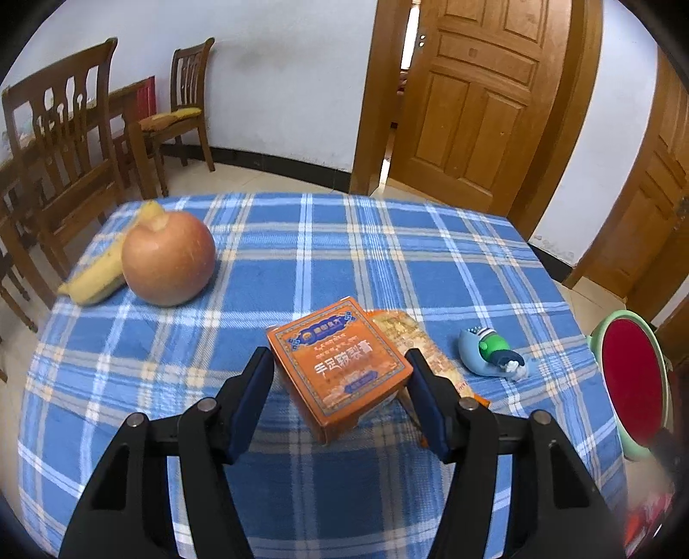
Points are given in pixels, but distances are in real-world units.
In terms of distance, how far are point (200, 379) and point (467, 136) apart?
5.029 feet

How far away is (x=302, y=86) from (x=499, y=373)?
1.42m

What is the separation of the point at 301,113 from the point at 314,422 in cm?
144.0

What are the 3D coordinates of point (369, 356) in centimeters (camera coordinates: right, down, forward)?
(1.2, 2.9, 10.5)

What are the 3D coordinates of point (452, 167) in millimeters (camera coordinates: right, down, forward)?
(636, -671, 1314)

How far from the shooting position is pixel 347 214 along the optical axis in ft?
0.91

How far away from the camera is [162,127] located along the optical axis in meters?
0.99

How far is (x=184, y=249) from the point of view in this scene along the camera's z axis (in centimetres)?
15.0

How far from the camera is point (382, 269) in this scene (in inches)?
8.97

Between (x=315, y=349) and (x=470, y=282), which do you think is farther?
(x=470, y=282)

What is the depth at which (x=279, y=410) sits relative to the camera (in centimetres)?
13.9

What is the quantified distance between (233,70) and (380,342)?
66.49 inches

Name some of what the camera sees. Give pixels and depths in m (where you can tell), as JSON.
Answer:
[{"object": "crumpled blue-green wrapper", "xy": [491, 353], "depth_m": 0.155}, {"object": "snack packet", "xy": [426, 348]}, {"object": "orange box", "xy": [340, 370], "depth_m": 0.100}, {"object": "blue plaid tablecloth", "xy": [302, 267], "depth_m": 0.219}]

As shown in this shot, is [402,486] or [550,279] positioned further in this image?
[550,279]

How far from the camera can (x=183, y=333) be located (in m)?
0.16

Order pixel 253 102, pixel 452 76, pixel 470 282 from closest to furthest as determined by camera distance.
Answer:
pixel 470 282 → pixel 452 76 → pixel 253 102

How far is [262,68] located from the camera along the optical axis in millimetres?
1017

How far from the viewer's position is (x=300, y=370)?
99 millimetres
